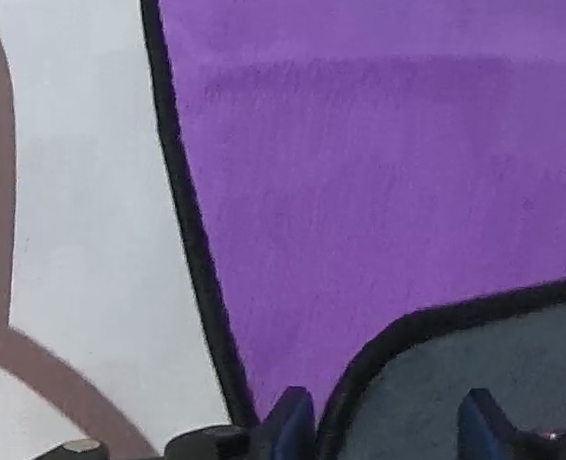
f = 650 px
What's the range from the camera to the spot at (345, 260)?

about 19.5 centimetres

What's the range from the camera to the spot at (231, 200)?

about 19.9 centimetres

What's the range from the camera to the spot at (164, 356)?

about 17.4 centimetres

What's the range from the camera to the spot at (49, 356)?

about 16.7 centimetres

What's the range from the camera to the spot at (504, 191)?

about 22.4 centimetres

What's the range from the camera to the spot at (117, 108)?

about 21.9 centimetres

